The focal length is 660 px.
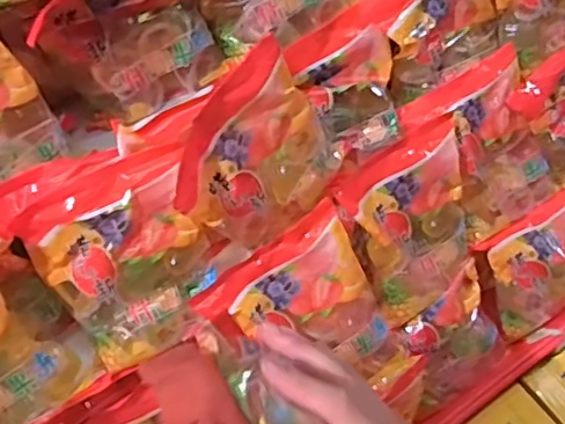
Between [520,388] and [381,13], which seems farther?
[520,388]

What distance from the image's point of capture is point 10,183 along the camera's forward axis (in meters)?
0.591

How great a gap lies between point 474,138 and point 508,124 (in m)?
0.050

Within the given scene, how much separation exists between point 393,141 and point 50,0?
35.7cm

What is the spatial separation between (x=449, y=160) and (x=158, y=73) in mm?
312

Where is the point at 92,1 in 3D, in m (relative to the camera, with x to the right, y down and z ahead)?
(-0.168, -0.186, 0.603)

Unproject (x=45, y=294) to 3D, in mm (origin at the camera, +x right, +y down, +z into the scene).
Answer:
(-223, 79, 637)

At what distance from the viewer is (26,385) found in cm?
58.6

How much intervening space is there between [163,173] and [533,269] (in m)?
0.430

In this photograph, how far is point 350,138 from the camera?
714mm

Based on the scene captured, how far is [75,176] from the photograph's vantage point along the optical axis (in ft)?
1.939

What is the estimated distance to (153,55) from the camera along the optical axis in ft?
2.142

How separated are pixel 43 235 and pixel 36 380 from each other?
0.127 meters

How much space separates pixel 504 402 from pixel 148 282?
462 millimetres

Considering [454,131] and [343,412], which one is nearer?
[343,412]

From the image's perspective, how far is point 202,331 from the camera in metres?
0.653

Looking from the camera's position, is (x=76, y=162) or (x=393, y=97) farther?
(x=393, y=97)

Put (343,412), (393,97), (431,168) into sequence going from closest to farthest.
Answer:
1. (343,412)
2. (431,168)
3. (393,97)

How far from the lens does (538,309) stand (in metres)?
0.769

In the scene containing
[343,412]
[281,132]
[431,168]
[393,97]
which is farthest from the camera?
[393,97]

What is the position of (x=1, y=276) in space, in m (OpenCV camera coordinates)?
(-0.250, 0.058, 0.605)

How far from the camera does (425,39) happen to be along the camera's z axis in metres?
0.711

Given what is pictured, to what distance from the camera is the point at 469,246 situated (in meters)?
0.755
